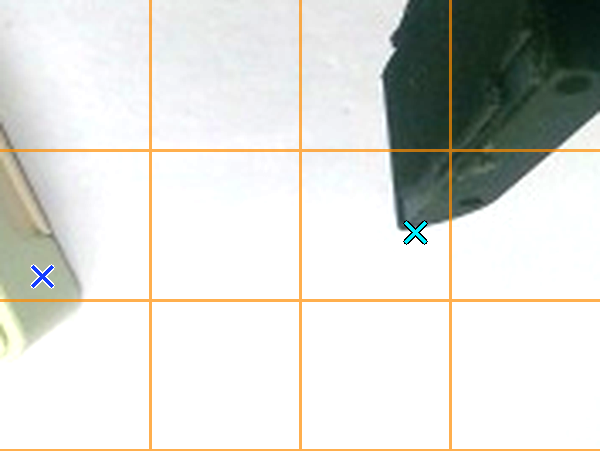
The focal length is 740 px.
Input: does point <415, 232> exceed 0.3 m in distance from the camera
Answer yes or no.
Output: No
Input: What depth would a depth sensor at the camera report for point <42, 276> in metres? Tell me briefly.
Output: The camera sees point <42, 276> at a depth of 0.178 m.
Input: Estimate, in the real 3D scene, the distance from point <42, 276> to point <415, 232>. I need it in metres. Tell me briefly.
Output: A string stretched from point <42, 276> to point <415, 232> would measure 0.092 m.
